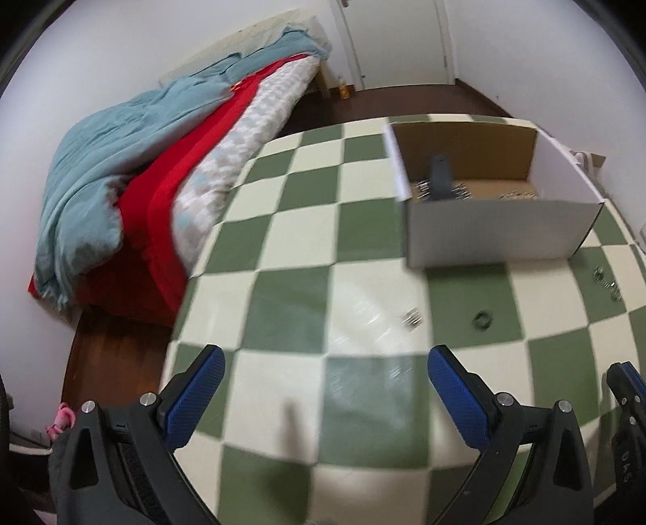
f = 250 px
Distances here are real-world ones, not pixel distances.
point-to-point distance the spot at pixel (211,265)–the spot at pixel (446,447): 28 centimetres
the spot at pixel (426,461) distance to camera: 11 centimetres
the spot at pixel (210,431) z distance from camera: 15 centimetres
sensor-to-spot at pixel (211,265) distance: 26 centimetres
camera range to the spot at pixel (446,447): 11 centimetres
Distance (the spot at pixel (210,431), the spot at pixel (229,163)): 44 centimetres
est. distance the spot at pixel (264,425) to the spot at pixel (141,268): 41 centimetres
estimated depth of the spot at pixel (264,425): 15 centimetres
